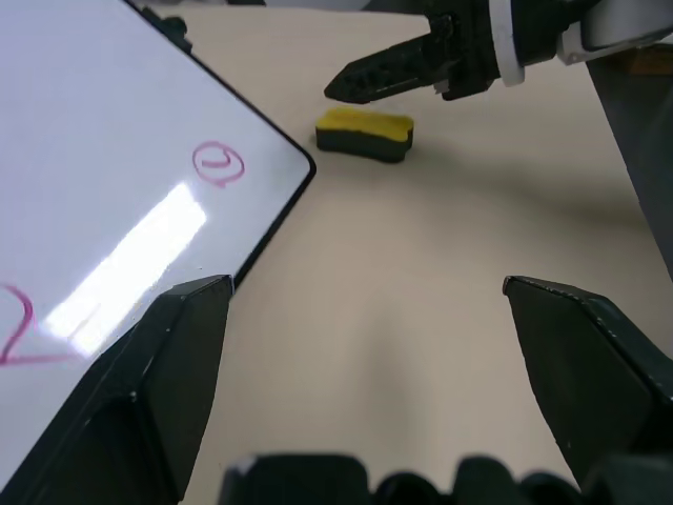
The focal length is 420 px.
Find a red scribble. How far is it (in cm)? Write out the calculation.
Position in the image: (211, 147)
Edge pixels: (194, 152), (241, 176)
Size in the image = √((241 − 194)² + (176 − 152)²) = 53 px
Physical size ≈ 2.7 cm
Depth = focal length × physical size ÷ size in the image = 420 × 2.7 ÷ 53 = 21.4 cm
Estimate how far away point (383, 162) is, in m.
0.323
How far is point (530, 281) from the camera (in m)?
0.093
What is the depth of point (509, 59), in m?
0.220
